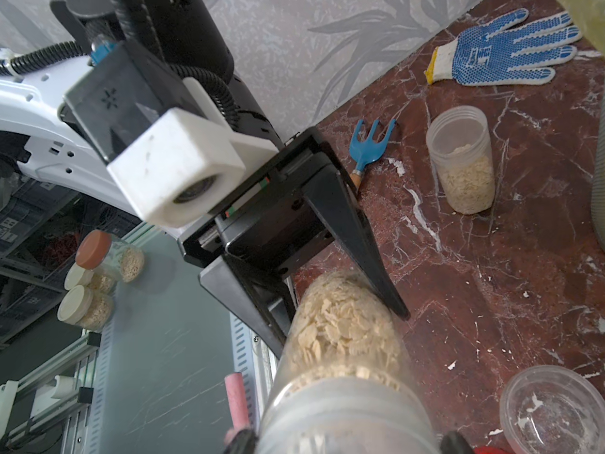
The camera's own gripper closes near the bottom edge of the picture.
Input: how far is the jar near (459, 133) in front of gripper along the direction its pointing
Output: 32.7 centimeters
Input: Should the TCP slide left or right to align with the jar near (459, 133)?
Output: right
